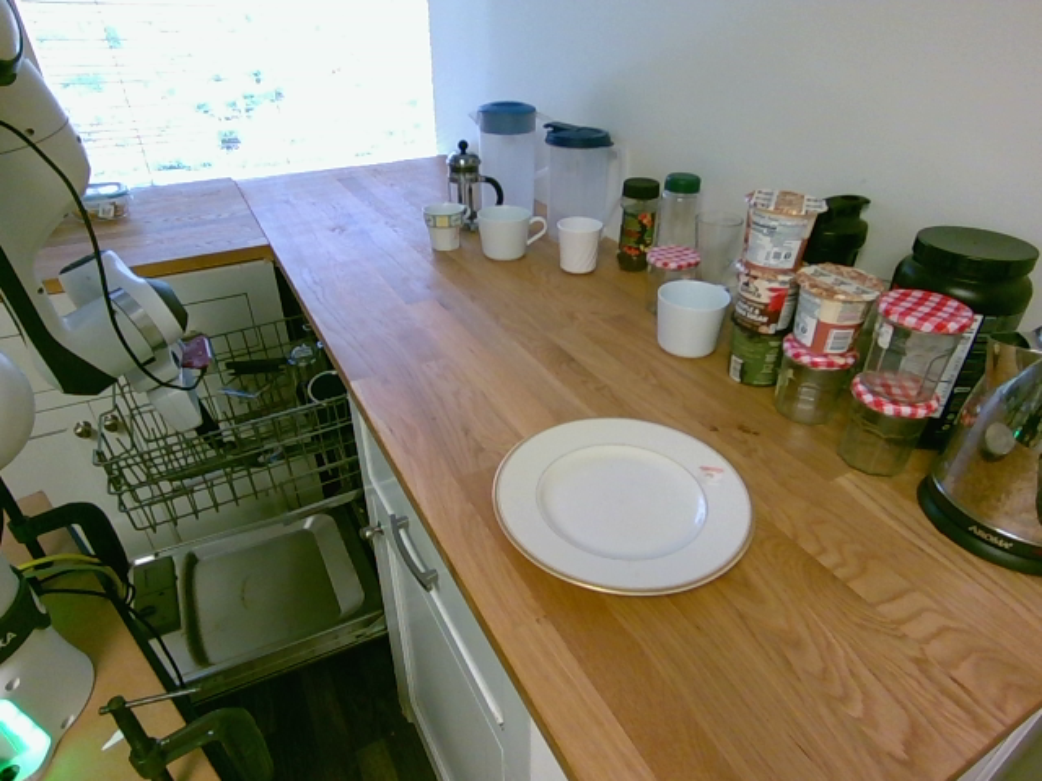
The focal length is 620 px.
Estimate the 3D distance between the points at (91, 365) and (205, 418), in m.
0.268
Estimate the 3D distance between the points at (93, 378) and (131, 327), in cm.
7.5
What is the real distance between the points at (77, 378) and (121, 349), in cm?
6.2
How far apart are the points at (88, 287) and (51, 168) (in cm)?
24.2
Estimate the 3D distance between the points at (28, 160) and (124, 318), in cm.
21.3
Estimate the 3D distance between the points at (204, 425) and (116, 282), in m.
0.281
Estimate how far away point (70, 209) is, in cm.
65.2
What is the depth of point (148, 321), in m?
0.801
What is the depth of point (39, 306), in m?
0.720
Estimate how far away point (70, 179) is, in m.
0.637
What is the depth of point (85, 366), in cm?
75.4
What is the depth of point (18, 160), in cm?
62.7
